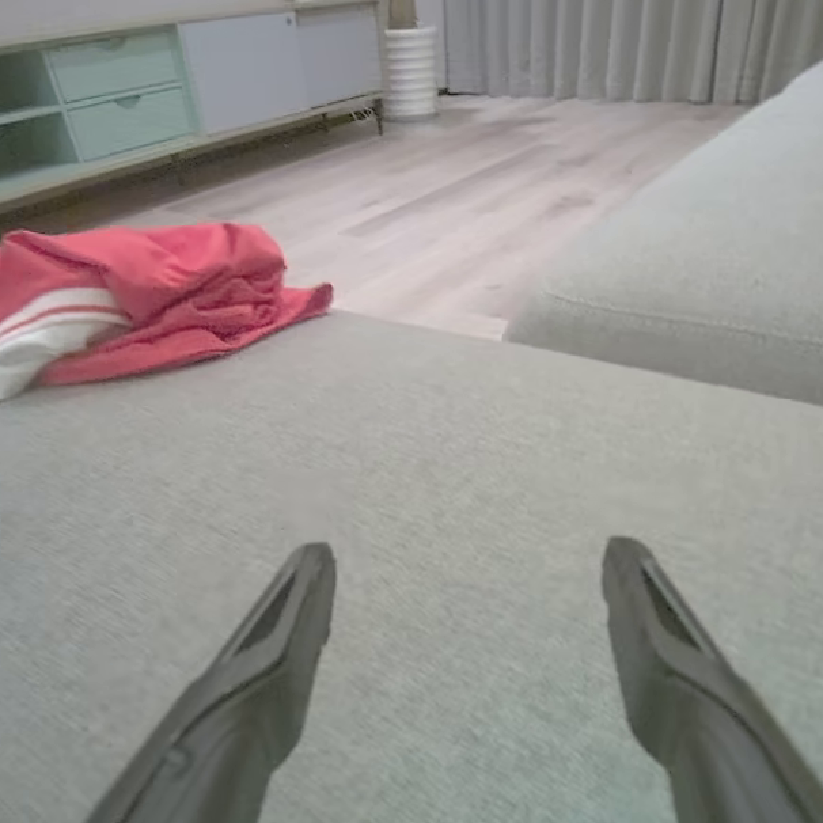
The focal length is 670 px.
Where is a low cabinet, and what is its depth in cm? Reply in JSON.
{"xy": [64, 101], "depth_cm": 182.6}
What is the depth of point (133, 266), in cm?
34.9
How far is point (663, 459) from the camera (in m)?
0.264
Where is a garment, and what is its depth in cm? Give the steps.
Pixel: (132, 298)
Opposite edges: (103, 228), (130, 375)
Span in pixels = √((130 - 103)² + (375 - 228)²) = 149 px
True span ≈ 8.0 cm
Distance = focal length · true span / span in pixels = 670 · 8.0 / 149 = 36.0 cm
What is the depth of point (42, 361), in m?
0.352
